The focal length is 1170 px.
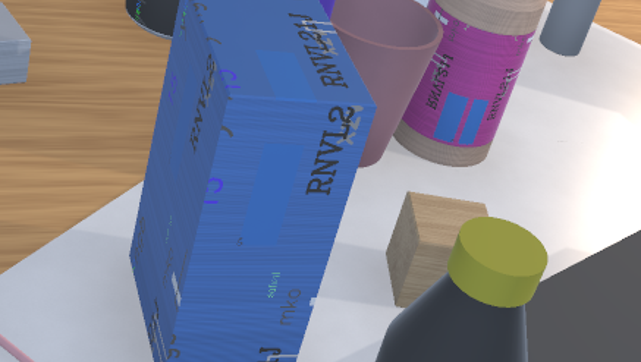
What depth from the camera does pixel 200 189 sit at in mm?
459

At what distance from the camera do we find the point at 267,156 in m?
0.45

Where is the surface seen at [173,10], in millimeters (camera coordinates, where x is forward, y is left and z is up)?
(746, 91, 106)

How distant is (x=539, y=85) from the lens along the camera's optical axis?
2.750 feet

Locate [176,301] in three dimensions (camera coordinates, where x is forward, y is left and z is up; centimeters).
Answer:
(48.7, 5.9, -4.9)

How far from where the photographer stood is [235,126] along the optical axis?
17.17 inches

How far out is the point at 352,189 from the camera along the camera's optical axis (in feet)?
2.20

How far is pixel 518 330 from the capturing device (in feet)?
1.24

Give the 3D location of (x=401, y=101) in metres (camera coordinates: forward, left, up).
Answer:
(0.665, -0.046, 0.045)

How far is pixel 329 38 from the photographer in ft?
1.58

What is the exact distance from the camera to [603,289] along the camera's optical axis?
0.60 metres

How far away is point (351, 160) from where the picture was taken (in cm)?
46.1
